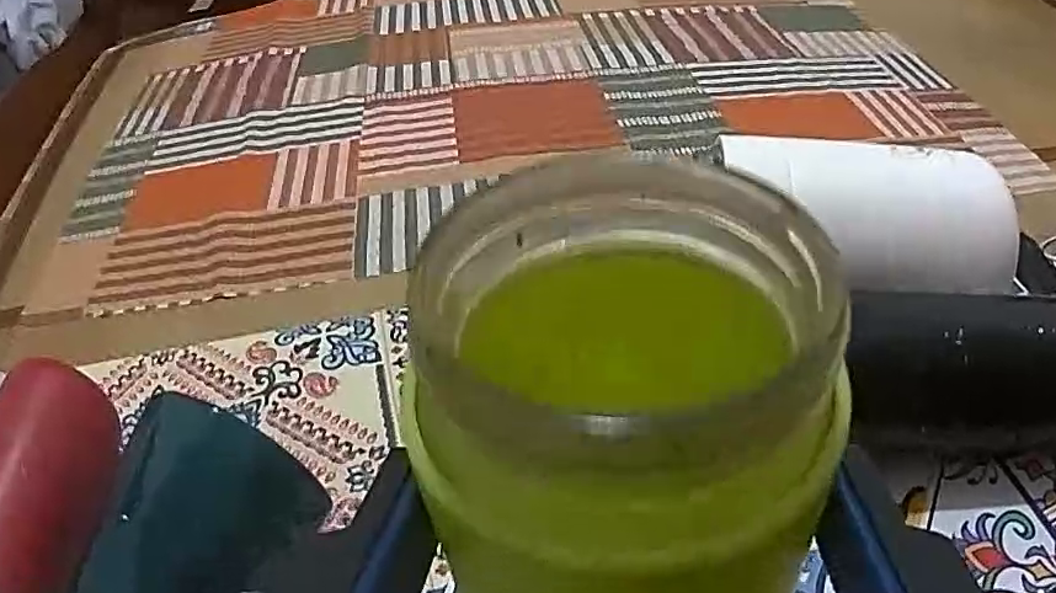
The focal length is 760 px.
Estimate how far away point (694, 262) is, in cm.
10.1
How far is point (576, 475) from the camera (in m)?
0.076
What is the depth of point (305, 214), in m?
0.715
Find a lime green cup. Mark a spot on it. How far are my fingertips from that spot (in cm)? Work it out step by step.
Where the fingertips would meet: at (630, 467), depth ≈ 13.1 cm
Lime green cup: at (627, 390), depth ≈ 10.9 cm
Ahead = object depth - fingertip depth = 10.9 - 13.1 = -2.2 cm
Right of the fingertips ≈ 0.0 cm
Down from the fingertips ≈ -1.7 cm
Distance = sqrt(ahead^2 + right^2 + down^2) = sqrt((-2.2)^2 + 0.0^2 + (-1.7)^2) = 2.8 cm
